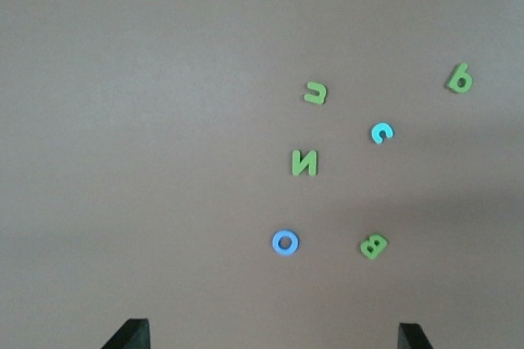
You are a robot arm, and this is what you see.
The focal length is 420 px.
Question: lateral offset of the green letter at (309, 162) from the gripper fingers, in metres?
Answer: right: 0.020 metres

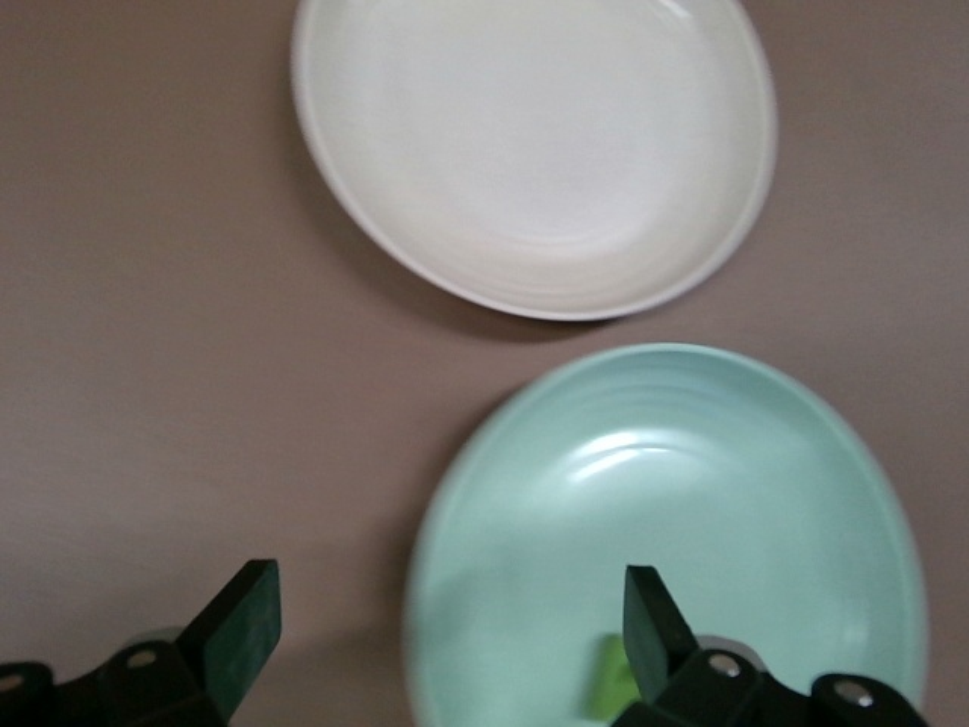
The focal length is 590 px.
Question: lateral offset of the plate at (560, 159) from the gripper fingers?
A: left: 0.041 metres B: right: 0.041 metres
Answer: B: right: 0.041 metres

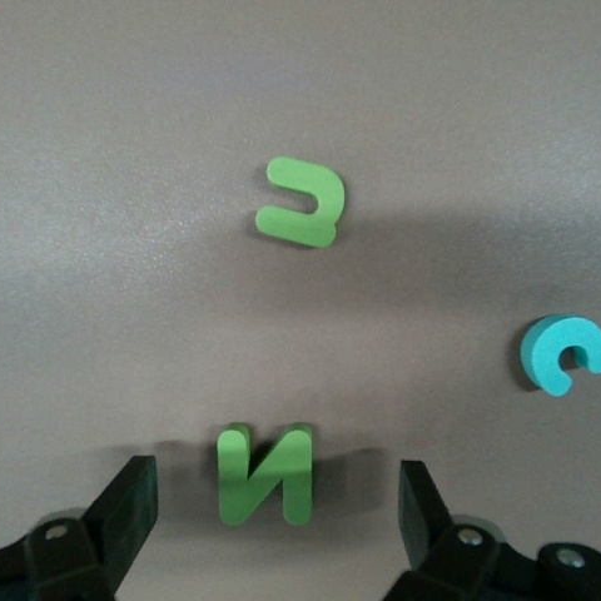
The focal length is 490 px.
Question: lateral offset of the green letter at (288, 462) from the gripper fingers, in metres?
Answer: right: 0.004 metres

